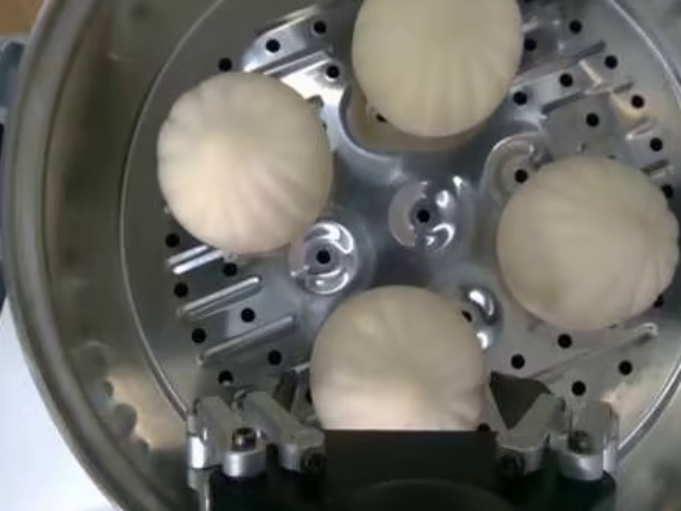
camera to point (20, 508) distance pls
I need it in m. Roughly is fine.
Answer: 0.39 m
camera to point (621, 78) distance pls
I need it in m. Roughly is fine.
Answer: 0.23 m
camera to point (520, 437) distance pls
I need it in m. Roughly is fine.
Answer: 0.15 m
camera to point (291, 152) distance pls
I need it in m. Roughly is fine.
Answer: 0.20 m
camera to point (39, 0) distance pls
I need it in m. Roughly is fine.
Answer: 1.18 m
